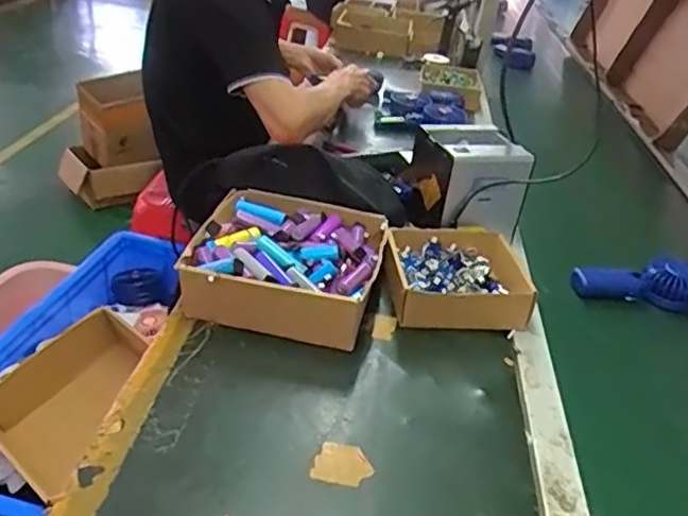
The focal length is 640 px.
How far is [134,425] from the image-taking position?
584 millimetres

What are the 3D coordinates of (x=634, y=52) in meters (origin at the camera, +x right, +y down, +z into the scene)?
(0.768, -0.543, 1.693)

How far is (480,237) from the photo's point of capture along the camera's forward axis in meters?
0.873

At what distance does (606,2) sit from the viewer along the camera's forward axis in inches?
79.58

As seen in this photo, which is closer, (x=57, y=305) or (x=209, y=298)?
(x=209, y=298)

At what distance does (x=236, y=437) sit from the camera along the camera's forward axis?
1.902 feet

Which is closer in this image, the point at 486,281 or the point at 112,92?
the point at 486,281

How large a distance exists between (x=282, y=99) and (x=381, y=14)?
969mm

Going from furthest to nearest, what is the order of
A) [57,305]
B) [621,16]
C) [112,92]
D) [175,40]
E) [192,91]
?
1. [112,92]
2. [621,16]
3. [192,91]
4. [175,40]
5. [57,305]

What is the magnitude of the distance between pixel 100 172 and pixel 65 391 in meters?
1.252

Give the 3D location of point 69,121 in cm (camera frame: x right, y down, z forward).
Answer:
(-99.9, -49.7, 233.1)

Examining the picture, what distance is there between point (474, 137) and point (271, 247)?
0.350m

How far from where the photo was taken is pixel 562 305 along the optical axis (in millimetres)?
843

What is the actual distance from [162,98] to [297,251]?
0.660m

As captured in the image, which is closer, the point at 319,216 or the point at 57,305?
the point at 319,216

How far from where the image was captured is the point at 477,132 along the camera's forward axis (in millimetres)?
920

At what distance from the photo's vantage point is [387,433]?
0.606 metres

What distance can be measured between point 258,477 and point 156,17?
0.875 metres

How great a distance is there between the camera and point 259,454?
567 mm

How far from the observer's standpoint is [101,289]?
108.2 centimetres

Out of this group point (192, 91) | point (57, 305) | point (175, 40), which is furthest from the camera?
point (192, 91)

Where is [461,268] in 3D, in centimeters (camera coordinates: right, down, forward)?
(15.1, 1.3, 82.5)

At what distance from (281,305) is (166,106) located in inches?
29.03
